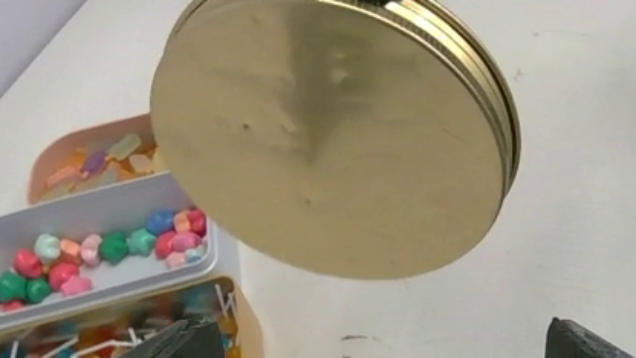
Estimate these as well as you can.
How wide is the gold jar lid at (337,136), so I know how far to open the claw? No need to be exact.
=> The estimated width of the gold jar lid at (337,136) is 8 centimetres.
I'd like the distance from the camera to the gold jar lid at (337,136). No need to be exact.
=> The camera sees the gold jar lid at (337,136) at a depth of 14 centimetres.
